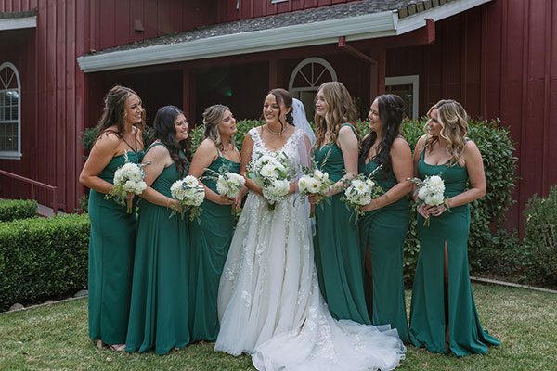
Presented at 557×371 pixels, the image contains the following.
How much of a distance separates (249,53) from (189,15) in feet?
14.3

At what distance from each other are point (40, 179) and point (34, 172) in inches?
11.5

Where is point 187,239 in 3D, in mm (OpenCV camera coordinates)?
(-743, 441, 4988)

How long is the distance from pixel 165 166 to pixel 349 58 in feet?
25.8

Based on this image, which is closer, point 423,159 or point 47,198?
point 423,159

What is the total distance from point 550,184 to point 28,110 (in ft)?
36.8

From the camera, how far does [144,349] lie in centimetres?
480

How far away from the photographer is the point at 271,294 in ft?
15.9

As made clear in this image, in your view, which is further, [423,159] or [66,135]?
[66,135]

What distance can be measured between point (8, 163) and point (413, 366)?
13.0 m

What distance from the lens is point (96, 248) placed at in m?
4.94

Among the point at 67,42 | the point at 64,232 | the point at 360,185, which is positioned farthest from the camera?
the point at 67,42

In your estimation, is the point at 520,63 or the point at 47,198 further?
the point at 47,198

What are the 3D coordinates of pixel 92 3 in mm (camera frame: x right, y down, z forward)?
(-3717, -3643, 12258)

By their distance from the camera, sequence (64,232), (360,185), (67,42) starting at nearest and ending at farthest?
(360,185), (64,232), (67,42)

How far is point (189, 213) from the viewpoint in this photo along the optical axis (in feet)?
16.5

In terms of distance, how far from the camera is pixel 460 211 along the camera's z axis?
4676 millimetres

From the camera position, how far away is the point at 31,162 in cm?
1409

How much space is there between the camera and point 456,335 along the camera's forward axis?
4758 mm

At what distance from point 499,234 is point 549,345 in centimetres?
397

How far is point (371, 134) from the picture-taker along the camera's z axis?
4930mm

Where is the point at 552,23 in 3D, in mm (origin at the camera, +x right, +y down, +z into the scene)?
(4232, -2499, 9469)

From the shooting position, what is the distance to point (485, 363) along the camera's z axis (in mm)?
4543
